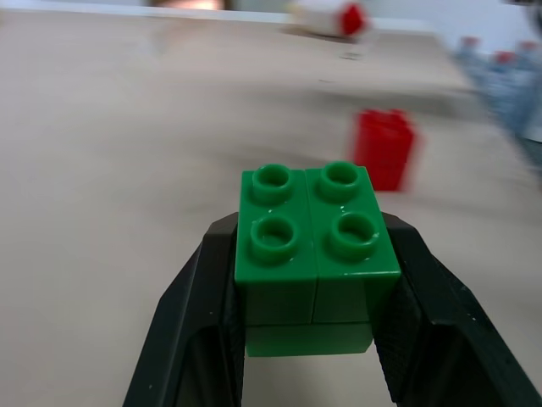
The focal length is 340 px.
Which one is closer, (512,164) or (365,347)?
(365,347)

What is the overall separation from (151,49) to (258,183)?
1.396 ft

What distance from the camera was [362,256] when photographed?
0.217 feet

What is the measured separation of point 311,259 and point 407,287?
19 mm

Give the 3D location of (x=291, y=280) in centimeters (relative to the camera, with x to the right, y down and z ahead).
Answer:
(0.4, 1.5, 6.5)

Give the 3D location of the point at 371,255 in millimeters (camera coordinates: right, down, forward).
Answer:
(20, 11, 67)

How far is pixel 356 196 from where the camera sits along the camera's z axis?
0.078 m

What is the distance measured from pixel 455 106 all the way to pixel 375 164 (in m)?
0.172

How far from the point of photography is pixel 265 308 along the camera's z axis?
7.1cm

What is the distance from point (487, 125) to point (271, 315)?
0.288 m

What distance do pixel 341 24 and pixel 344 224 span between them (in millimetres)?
484

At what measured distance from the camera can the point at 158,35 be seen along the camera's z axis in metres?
0.480

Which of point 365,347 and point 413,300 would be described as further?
point 365,347

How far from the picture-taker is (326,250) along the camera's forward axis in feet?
0.224

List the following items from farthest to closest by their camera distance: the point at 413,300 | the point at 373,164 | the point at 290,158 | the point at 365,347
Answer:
the point at 290,158 > the point at 373,164 > the point at 365,347 > the point at 413,300

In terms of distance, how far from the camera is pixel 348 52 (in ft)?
1.422

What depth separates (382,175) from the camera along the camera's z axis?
0.197m

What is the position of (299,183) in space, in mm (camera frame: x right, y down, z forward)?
(7, -5, 82)

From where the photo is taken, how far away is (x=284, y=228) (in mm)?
71

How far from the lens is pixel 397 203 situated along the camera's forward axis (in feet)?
0.646

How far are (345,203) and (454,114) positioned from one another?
0.887ft

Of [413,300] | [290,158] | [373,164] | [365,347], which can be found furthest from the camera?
[290,158]
